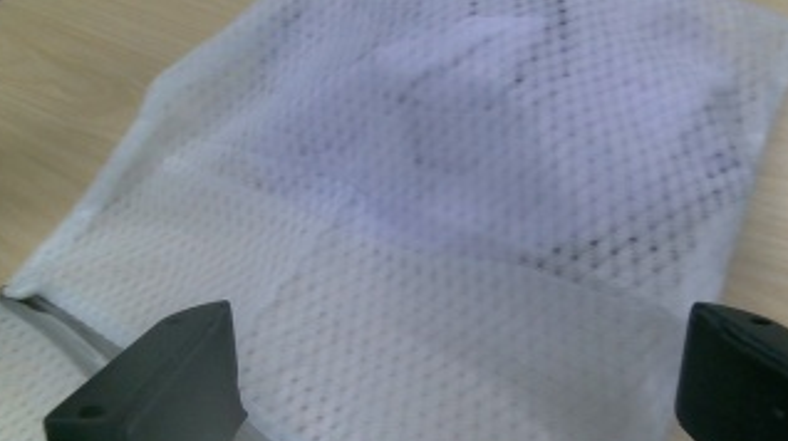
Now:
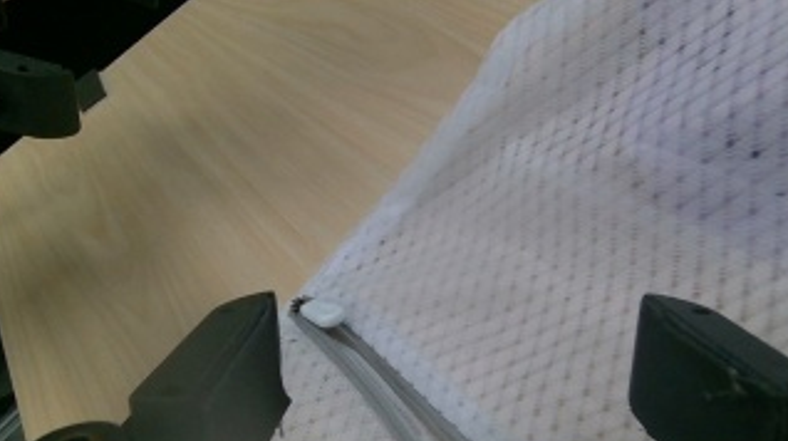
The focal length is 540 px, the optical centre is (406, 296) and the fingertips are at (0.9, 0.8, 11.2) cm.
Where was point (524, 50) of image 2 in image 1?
[170, 94]
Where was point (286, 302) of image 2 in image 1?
out of view
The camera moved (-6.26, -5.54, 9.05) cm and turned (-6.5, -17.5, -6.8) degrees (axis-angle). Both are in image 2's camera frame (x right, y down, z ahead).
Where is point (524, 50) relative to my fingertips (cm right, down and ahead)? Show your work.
Same point in image 1: (170, 94)
Lens distortion: small
Without the rotation = (170, 94) rotated by (6.5, 17.5, 6.8) degrees = (369, 22)
Parallax in x = 369 - 524 = -155 px
Pixels from centre = 369 - 406 = -37 px
Depth = (focal length · move right - pixels from centre · move ahead) / parallax = (540 · (-6.26) - (-37) · 9.05) / (-155) = (-3380.4 - (-334.85)) / (-155) = -3045.55 / (-155) = 19.6 cm
Right of the camera = (x - centre x) · depth / focal length = (524 - 406) · 19.6 / 540 = 4.3 cm
Down from the camera = (y - centre y) · depth / focal length = (50 - 296) · 19.6 / 540 = -8.9 cm
From the fingertips = (right, down, depth) - fingertips = (4.3, -8.9, 19.6) - (0.9, 0.8, 11.2) = (3.4, -9.7, 8.4) cm
Between the fingers? no
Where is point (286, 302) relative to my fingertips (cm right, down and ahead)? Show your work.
Same point in image 1: out of view, so can't triangulate
Depth ≈ 21.2 cm
Right of the camera = (x - centre x) · depth / focal length = (286 - 406) · 21.2 / 540 = -4.7 cm
Down from the camera = (y - centre y) · depth / focal length = (302 - 296) · 21.2 / 540 = 0.2 cm
From the fingertips = (right, down, depth) - fingertips = (-4.7, 0.2, 21.2) - (0.9, 0.8, 11.2) = (-5.6, -0.6, 10.0) cm
Between the fingers? no
